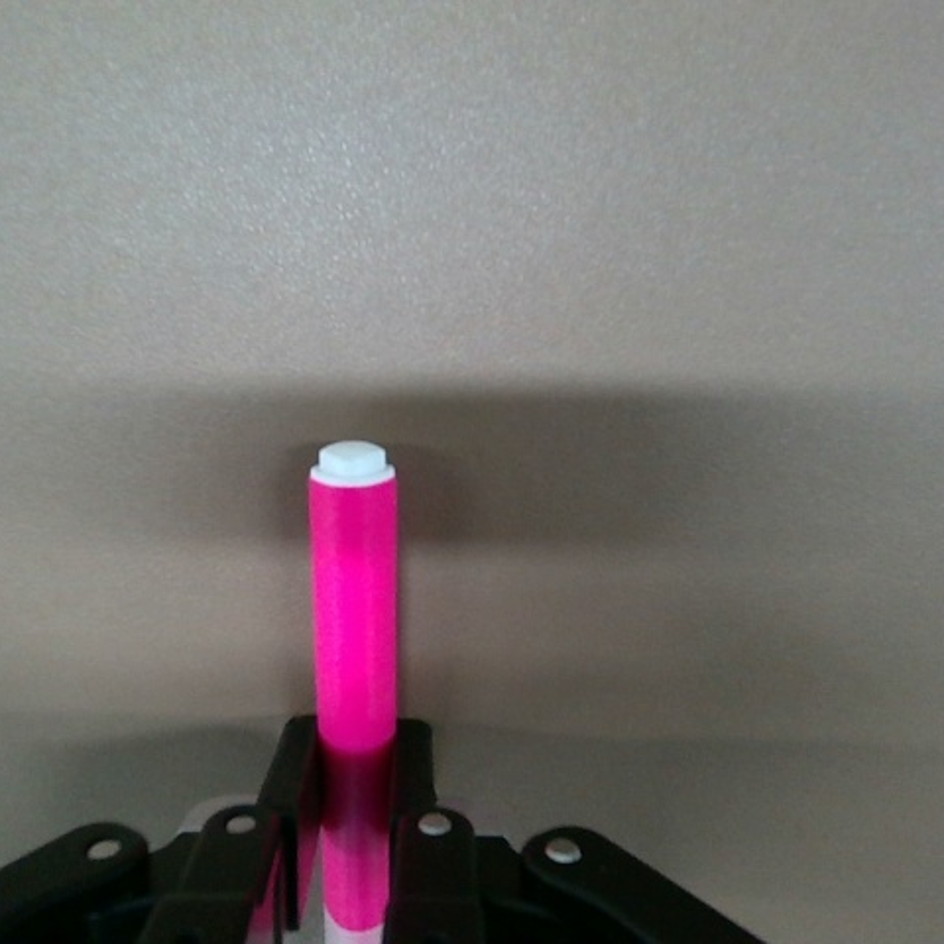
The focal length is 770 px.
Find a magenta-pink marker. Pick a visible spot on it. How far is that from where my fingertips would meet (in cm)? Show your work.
Where the fingertips would meet: at (355, 768), depth: about 16.4 cm
Magenta-pink marker: at (354, 610), depth: about 13.2 cm
Forward = object depth - fingertip depth = 13.2 - 16.4 = -3.2 cm
Right of the fingertips: about 0.2 cm
Down from the fingertips: about -4.0 cm
Straight-line distance = sqrt(forward^2 + right^2 + down^2) = sqrt((-3.2)^2 + 0.2^2 + (-4.0)^2) = 5.1 cm
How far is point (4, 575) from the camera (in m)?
0.144
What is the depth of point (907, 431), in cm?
13.1
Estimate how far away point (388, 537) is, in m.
0.131
